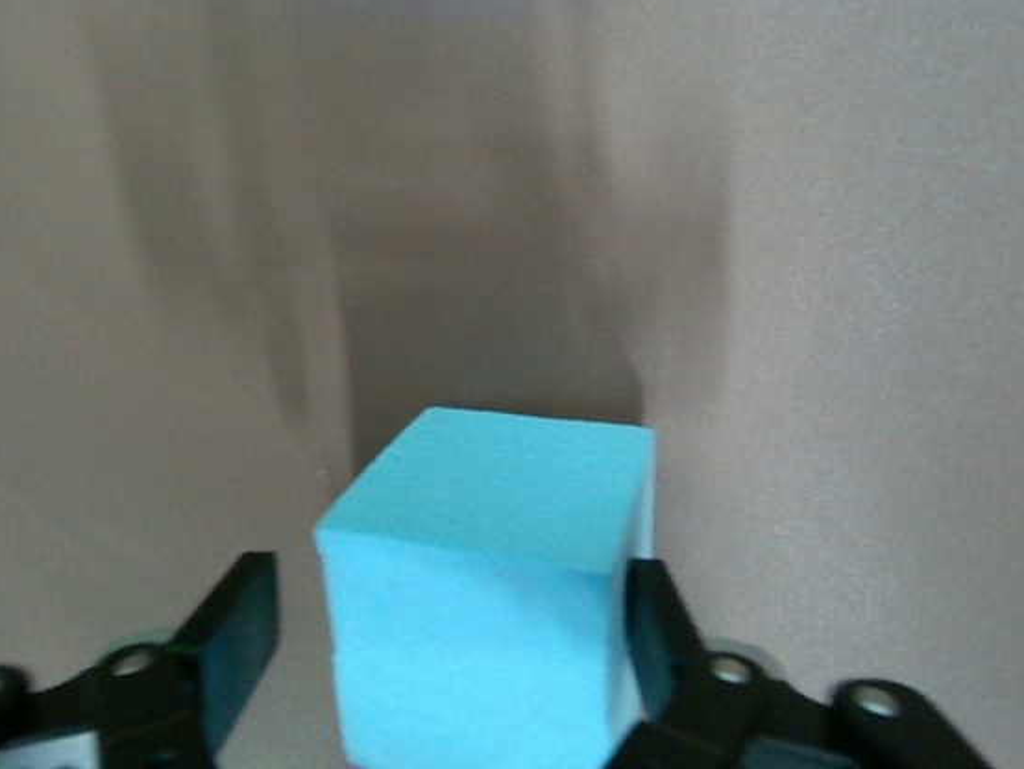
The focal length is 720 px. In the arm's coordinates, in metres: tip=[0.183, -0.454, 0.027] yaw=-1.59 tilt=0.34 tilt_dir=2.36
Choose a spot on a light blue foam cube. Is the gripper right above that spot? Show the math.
Light blue foam cube: pixel (483, 594)
Going straight down, the gripper lands at: (454, 604)
Offset right in the picture ≈ 0.014 m
Offset up in the picture ≈ 0.024 m
Picture right, in the arm's axes = (cos(yaw), sin(yaw)) = (cos(-1.59), sin(-1.59)) = (-0.019, -1.000)
Picture up, in the arm's axes = (-sin(yaw), cos(yaw)) = (1.000, -0.019)
Move = offset right × picture right + offset up × picture up = 0.014 × (-0.019, -1.000) + 0.024 × (1.000, -0.019) = (0.024, -0.014) m
Goal = tip + move = (0.183, -0.454) + (0.024, -0.014) = (0.207, -0.468) m
Distance to move = √(0.024² + (-0.014)²) = 0.028 m
Lined up (within 0.02 m)? 0.028 ≥ 0.02, so no
